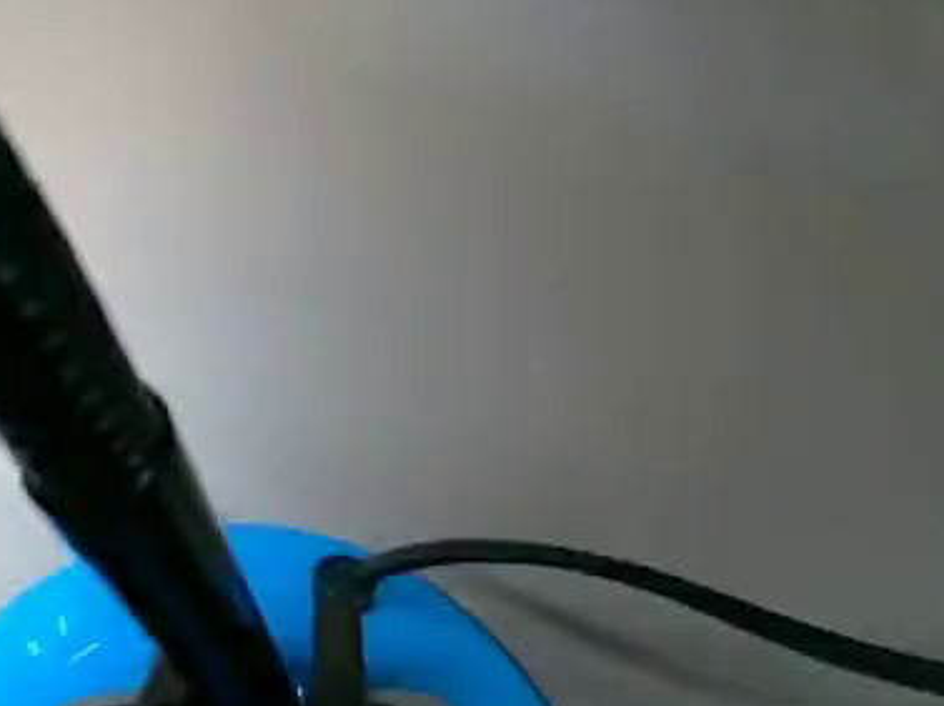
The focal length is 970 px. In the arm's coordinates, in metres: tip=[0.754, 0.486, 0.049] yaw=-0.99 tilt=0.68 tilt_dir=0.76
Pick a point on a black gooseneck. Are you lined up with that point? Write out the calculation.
Black gooseneck: pixel (68, 349)
Where the gripper would land, going straight down: (278, 639)
Offset right in the image ≈ 0.009 m, after correcting for the viewing angle (in raw pixels, the point is left of the landing spot)
Offset up in the image ≈ -0.007 m, after correcting for the viewing angle (in raw pixels, the point is above the landing spot)
Image right, in the arm's axes = (cos(yaw), sin(yaw)) = (cos(-0.99), sin(-0.99)) = (0.549, -0.836)
Image up, in the arm's axes = (-sin(yaw), cos(yaw)) = (0.836, 0.549)
Move = offset right × image right + offset up × image up = 0.009 × (0.549, -0.836) + (-0.007) × (0.836, 0.549) = (-0.001, -0.011) m
Goal = tip + move = (0.754, 0.486) + (-0.001, -0.011) = (0.753, 0.475) m
Length of the move = √((-0.001)² + (-0.011)²) = 0.011 m
Lined up (within 0.02 m)? 0.011 < 0.02, so yes
